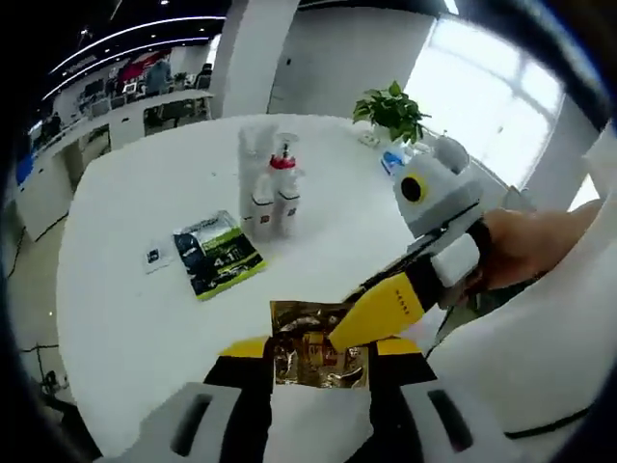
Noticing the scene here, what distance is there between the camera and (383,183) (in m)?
0.630

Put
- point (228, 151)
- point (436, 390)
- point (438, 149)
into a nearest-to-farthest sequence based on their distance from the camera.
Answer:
point (436, 390) < point (438, 149) < point (228, 151)

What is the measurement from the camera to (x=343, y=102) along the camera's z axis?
223.9cm

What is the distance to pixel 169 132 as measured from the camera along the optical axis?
1.994 ft

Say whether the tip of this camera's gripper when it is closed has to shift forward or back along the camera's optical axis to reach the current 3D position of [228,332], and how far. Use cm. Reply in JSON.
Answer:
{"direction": "forward", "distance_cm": 10.3}

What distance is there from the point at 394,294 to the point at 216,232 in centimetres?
31.2

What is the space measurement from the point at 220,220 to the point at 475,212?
376 millimetres

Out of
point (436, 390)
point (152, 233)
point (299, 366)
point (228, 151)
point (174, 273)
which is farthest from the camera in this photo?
point (228, 151)

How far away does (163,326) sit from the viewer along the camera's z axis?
0.200m

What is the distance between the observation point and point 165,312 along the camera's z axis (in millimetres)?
214

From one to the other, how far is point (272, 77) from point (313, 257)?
2.854 metres

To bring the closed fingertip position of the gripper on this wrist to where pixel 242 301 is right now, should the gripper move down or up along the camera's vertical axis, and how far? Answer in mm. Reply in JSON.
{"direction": "down", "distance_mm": 28}

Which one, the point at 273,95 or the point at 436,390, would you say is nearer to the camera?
the point at 436,390

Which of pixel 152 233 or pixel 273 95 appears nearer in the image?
pixel 152 233

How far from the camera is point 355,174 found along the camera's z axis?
2.033ft

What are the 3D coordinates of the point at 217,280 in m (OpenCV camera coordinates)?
(-0.145, 0.051, 0.267)

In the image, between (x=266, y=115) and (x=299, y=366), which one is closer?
(x=299, y=366)

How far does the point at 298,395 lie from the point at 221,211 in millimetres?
338

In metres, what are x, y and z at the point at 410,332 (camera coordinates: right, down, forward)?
(0.150, 0.142, 0.285)

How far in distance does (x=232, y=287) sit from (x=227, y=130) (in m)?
0.714

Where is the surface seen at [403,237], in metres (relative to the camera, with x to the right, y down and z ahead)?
(0.202, -0.017, 0.450)

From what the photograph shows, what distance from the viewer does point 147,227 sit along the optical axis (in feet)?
0.957

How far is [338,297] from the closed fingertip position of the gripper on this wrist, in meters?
0.185

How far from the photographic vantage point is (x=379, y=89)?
73.40 inches

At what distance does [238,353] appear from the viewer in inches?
3.35

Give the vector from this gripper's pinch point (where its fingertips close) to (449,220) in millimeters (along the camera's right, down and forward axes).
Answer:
(110, -70, 15)

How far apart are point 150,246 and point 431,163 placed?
1.356 ft
